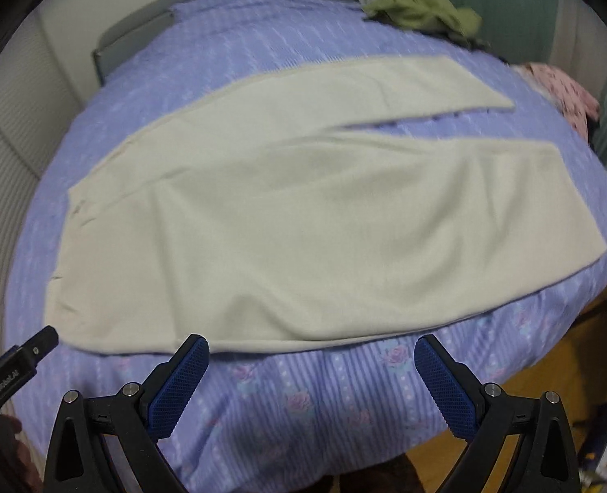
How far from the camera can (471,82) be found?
37.1 centimetres

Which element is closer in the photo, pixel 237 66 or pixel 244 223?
pixel 244 223

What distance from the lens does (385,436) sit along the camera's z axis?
167mm

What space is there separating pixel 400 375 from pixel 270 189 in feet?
0.711

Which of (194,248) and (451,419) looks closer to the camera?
(451,419)

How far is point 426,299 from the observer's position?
19.4cm

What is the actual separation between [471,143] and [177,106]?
0.506 meters

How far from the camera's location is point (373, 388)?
181 mm

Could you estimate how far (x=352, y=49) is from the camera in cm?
44.8

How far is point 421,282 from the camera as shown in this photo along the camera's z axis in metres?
0.201

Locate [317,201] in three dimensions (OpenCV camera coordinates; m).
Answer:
(0.013, -0.043, 0.239)

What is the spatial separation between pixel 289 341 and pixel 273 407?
0.211 ft

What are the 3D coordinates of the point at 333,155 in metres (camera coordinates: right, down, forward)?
(0.031, -0.094, 0.247)

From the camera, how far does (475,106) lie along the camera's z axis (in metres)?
0.326

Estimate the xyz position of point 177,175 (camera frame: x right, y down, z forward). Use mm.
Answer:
(-158, -90, 277)

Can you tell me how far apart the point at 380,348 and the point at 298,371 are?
0.239 feet

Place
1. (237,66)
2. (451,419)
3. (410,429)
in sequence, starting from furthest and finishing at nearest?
1. (237,66)
2. (410,429)
3. (451,419)

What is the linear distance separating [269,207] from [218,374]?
6.63 inches

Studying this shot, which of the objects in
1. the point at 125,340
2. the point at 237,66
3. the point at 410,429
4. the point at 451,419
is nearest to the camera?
the point at 451,419

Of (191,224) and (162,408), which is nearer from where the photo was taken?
(162,408)

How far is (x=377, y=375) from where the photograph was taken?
18.5 centimetres

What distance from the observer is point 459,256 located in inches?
8.19

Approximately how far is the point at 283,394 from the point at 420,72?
58.4 centimetres
